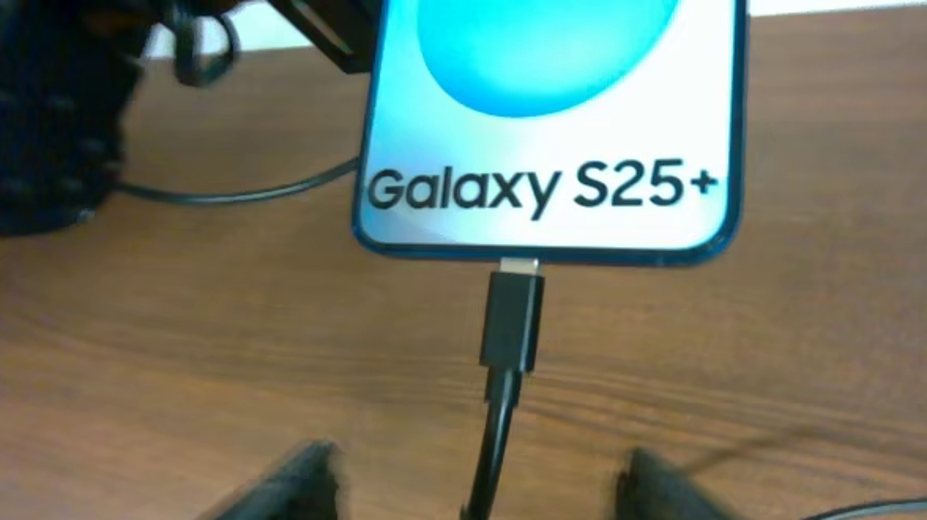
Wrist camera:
The fingertips would come level with the phone after a forward move of 2.7 cm.
The planar move that aligns the end effector with the phone is 1.4 cm to the right and 5.6 cm up.
